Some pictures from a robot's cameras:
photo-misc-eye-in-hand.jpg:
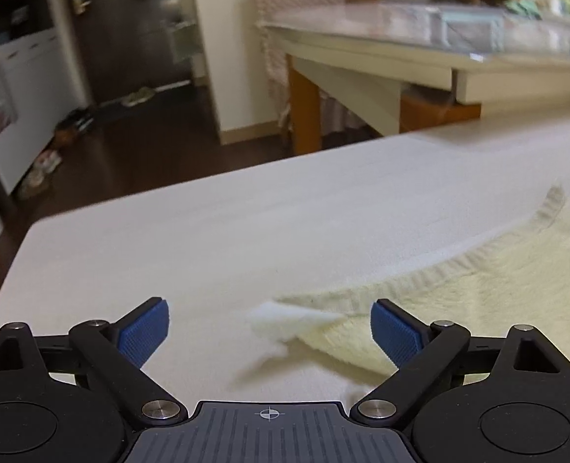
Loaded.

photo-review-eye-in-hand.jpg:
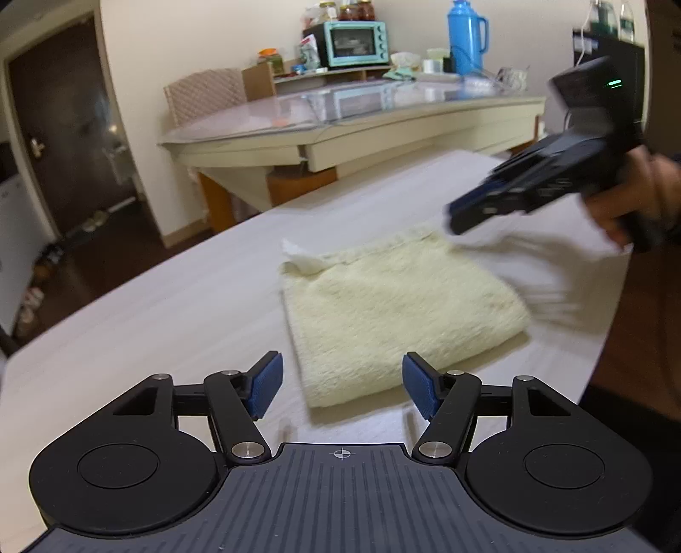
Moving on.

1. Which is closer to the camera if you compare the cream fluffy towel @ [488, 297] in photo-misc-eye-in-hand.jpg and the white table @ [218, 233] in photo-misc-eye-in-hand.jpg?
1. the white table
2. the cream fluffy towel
2
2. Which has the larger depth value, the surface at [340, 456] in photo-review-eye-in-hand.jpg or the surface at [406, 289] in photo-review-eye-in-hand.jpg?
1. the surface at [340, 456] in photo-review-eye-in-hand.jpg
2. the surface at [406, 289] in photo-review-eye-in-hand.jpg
2
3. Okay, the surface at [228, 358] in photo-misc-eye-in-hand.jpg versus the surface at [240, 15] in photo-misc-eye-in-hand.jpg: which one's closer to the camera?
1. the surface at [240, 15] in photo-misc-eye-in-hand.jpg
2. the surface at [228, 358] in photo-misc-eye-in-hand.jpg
2
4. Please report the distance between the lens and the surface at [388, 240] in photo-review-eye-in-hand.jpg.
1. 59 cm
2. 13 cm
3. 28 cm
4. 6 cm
3
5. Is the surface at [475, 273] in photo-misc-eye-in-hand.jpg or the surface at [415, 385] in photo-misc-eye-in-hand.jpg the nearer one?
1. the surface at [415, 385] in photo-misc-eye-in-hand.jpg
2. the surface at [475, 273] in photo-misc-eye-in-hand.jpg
1
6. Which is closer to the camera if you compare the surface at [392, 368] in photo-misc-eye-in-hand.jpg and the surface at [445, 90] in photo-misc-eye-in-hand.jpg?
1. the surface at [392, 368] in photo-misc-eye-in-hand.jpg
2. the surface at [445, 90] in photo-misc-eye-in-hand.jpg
1
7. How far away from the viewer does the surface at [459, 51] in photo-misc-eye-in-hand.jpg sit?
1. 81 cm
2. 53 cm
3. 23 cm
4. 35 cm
4
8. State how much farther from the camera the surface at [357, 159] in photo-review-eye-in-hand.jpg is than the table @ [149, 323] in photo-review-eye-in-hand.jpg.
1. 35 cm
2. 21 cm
2
